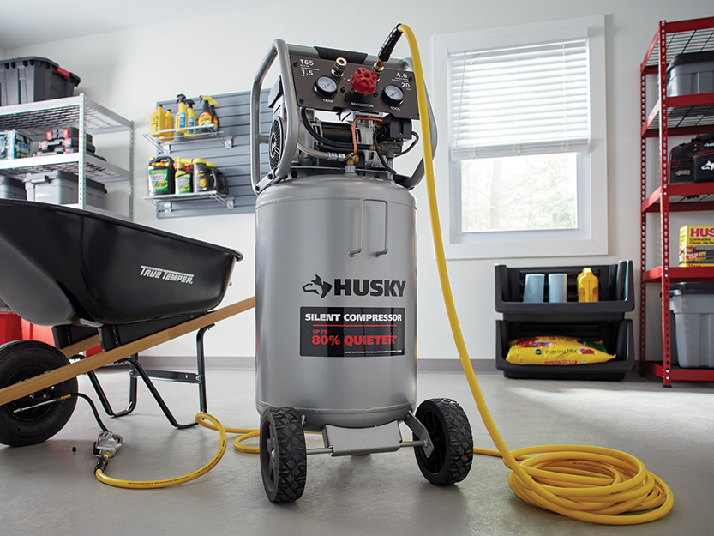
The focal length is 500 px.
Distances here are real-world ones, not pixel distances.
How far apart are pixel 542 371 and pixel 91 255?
2.60 meters

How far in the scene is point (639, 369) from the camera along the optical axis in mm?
3274

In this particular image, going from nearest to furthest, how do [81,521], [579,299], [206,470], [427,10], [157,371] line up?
[81,521] < [206,470] < [157,371] < [579,299] < [427,10]

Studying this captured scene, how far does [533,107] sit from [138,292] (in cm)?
305

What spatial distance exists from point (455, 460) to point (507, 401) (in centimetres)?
130

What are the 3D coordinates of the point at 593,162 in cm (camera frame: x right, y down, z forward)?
(159, -71, 344)

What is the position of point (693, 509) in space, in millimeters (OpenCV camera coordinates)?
(709, 511, 1087)

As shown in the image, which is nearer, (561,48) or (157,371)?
(157,371)

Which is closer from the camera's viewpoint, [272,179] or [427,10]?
[272,179]

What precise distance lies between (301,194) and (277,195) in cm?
8

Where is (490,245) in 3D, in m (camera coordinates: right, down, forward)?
(0.93, -0.16, 3.51)

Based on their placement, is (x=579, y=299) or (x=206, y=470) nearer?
(x=206, y=470)

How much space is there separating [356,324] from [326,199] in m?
0.31

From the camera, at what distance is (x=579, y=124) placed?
3.50 metres

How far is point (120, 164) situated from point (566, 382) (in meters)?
3.75

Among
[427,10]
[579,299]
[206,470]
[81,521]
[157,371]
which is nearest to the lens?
[81,521]

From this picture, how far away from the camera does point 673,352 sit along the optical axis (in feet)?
9.84

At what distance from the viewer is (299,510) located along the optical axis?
105 centimetres

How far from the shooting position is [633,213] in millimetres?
3391

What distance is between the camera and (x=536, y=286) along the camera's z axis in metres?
3.14

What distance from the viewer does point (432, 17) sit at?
145 inches

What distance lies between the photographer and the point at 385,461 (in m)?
1.43

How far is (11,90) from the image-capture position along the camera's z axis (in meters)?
3.79
